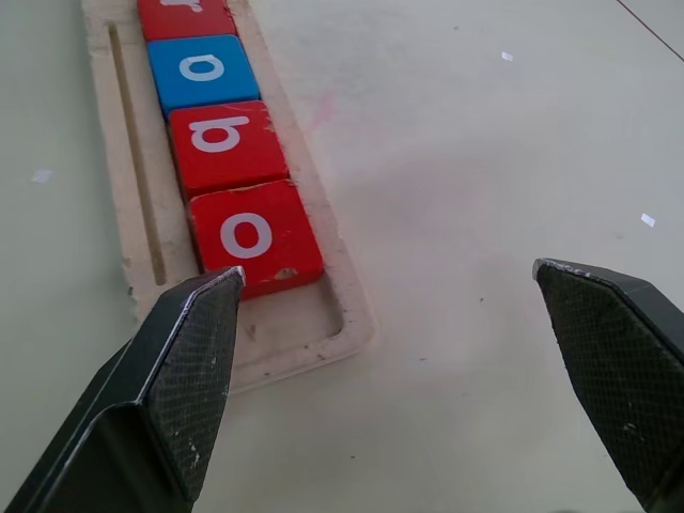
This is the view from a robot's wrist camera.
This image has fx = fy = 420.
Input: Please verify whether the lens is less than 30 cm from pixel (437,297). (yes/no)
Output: yes
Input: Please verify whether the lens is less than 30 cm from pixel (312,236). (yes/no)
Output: yes
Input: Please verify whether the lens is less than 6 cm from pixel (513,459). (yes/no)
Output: no
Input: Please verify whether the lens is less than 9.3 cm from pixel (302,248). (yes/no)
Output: no
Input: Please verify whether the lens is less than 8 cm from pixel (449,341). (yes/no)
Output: no
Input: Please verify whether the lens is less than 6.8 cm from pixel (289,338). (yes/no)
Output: no
